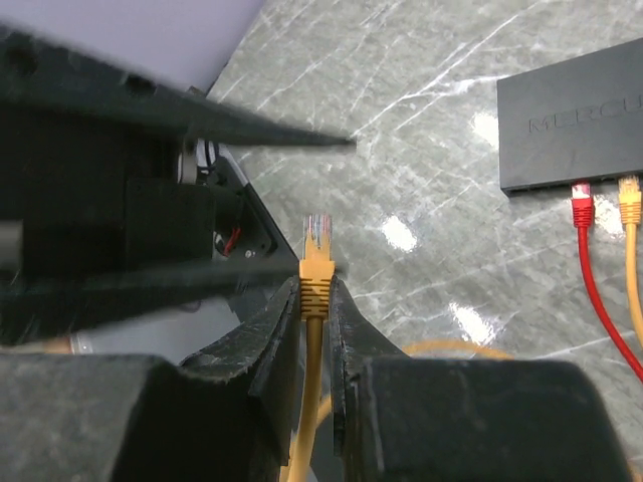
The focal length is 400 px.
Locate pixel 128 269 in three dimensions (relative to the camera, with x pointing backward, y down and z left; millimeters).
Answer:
(-161, 13, 82)

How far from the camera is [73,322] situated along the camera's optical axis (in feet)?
0.434

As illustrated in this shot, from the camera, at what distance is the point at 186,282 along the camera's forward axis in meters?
0.148

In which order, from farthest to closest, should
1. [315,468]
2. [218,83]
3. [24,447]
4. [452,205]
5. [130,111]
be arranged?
[218,83]
[315,468]
[452,205]
[130,111]
[24,447]

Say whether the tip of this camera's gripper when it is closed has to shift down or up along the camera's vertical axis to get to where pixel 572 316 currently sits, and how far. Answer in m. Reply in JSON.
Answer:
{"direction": "down", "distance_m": 0.041}

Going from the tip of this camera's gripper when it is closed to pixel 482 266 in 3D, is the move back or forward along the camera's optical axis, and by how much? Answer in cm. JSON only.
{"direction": "forward", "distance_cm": 19.6}

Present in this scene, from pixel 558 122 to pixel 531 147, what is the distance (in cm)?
2.5

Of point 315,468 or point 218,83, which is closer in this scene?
point 315,468

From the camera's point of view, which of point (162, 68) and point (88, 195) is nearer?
point (88, 195)

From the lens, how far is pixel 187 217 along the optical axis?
0.609 feet

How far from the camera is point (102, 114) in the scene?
0.434 ft

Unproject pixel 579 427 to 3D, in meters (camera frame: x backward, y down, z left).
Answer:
(-0.030, 0.015, -0.020)

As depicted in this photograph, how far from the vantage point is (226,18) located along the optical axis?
656mm

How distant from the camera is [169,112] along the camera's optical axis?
140mm

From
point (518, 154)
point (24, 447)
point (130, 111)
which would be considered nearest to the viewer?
point (24, 447)

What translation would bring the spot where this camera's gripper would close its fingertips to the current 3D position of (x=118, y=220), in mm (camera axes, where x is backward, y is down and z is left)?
(-6, -26, 78)

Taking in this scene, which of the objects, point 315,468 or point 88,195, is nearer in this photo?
point 88,195

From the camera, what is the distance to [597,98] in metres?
0.290

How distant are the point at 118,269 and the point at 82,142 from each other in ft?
0.165

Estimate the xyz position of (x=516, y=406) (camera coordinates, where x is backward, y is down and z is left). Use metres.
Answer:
(-0.031, 0.013, -0.015)

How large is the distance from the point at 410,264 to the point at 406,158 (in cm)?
11.2

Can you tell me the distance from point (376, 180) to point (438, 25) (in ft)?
0.577

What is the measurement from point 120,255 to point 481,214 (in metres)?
0.297

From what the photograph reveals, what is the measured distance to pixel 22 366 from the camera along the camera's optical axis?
1.34 inches

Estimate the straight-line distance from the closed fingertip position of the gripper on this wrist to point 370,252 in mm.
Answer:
275

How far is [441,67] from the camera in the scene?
40.5cm

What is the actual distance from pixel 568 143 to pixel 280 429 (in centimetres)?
30.6
